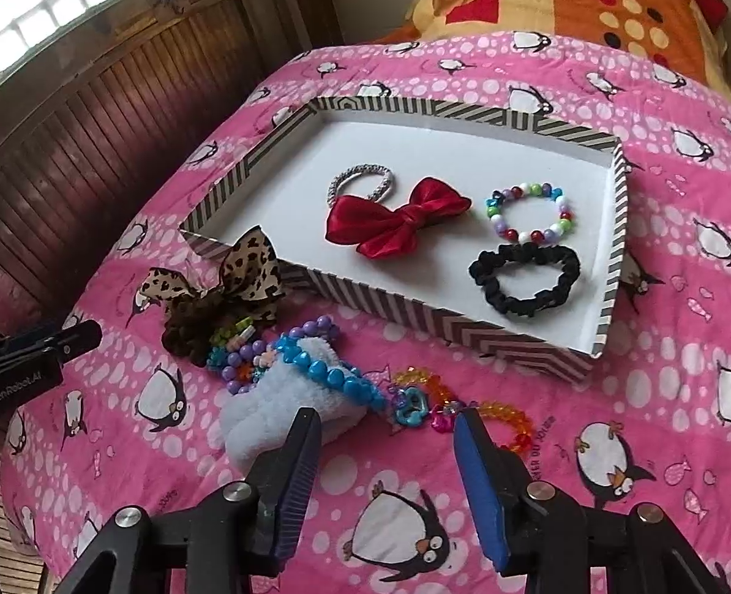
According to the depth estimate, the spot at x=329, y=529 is 175 mm from the camera.
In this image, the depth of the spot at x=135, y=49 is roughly 419 mm.
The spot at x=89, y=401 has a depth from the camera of 262 mm.
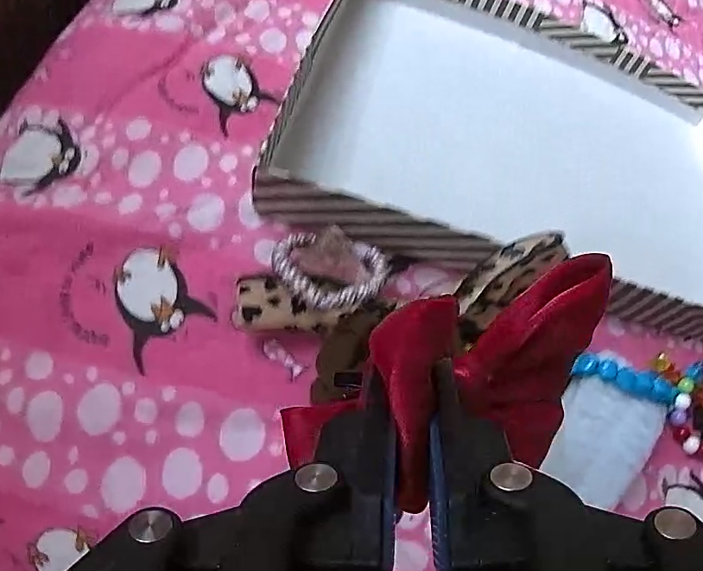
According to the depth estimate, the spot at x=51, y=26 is 462 mm from the camera.
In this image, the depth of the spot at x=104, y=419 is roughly 206 mm.
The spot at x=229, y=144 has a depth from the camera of 283 mm.
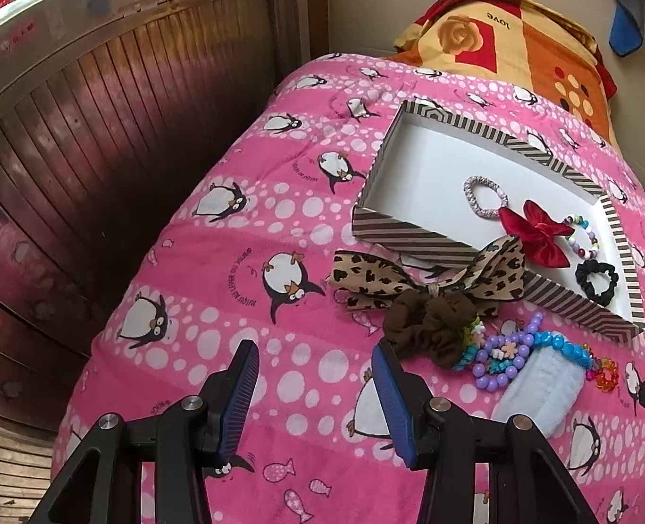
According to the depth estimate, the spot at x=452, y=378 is 177 mm from the camera.
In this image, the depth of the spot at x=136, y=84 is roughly 265 mm.
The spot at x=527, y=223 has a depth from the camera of 228 mm.
